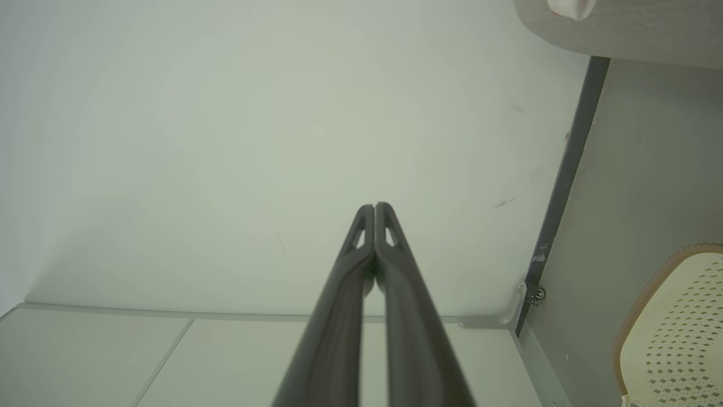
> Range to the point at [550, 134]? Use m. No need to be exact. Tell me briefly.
About 0.71 metres from the camera.
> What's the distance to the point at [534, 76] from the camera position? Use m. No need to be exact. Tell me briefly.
That's 0.65 metres.
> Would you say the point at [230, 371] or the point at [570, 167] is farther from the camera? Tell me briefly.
The point at [230, 371] lies farther out.
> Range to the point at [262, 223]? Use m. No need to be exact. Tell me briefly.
The point at [262, 223] sits about 0.87 metres away.
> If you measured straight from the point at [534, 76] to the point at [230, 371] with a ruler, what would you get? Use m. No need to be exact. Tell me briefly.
I'd say 1.19 metres.
